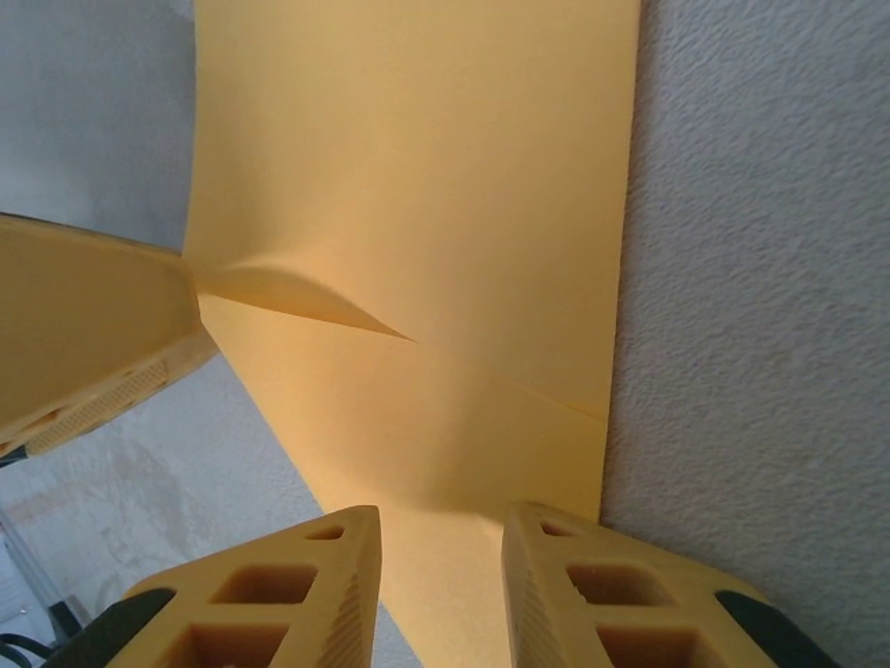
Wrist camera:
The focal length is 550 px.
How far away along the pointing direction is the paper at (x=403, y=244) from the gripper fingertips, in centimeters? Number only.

2.2

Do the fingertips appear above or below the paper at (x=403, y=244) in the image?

Below

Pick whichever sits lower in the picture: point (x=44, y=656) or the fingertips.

Point (x=44, y=656)

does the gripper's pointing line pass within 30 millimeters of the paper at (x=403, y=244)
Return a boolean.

False

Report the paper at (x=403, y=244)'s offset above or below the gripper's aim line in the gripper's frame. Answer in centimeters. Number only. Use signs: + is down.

-4.3

